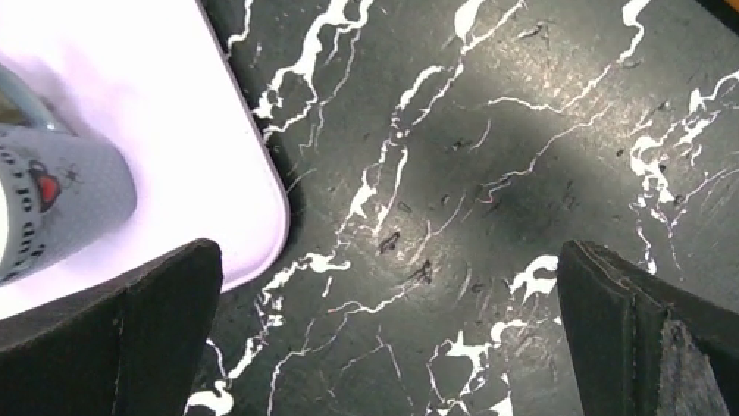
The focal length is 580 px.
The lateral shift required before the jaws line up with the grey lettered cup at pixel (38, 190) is 0.139 m left.
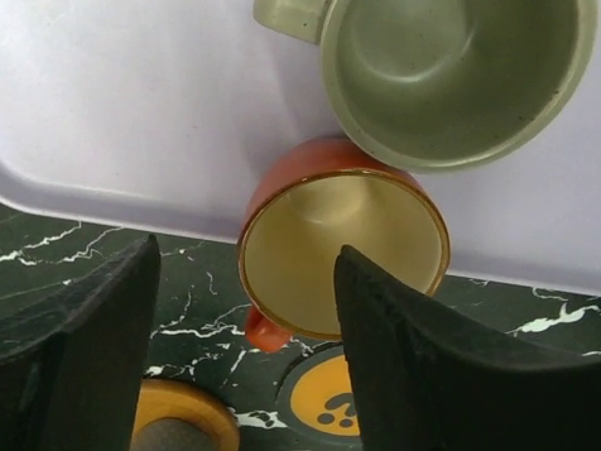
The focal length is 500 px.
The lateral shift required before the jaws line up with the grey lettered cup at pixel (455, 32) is 0.068 m right.
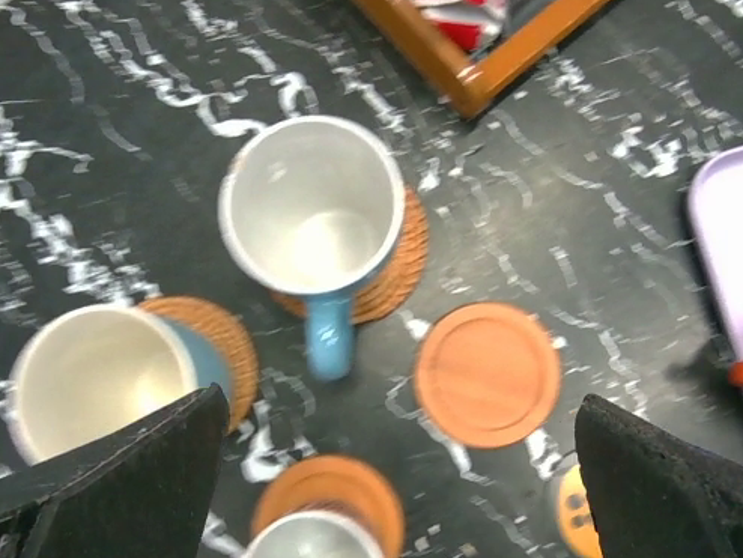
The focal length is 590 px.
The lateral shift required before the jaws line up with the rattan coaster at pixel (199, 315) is 0.128 m left.
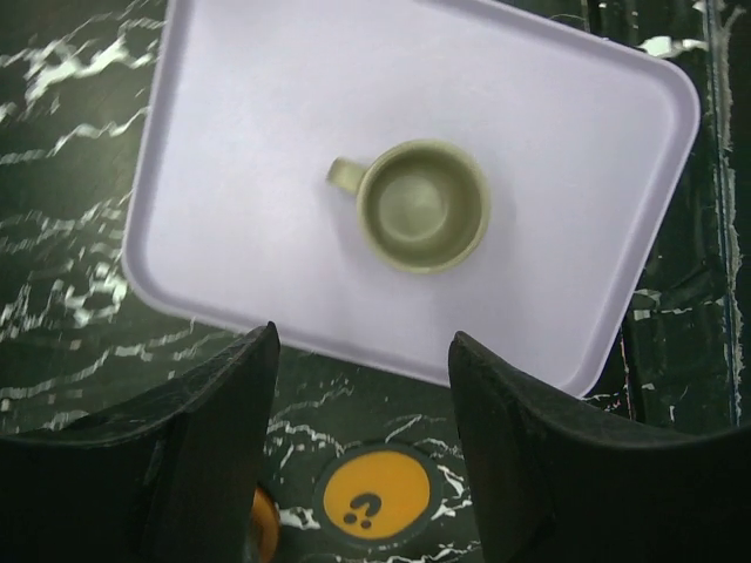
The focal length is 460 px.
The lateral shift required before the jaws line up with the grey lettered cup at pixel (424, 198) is 0.035 m right.
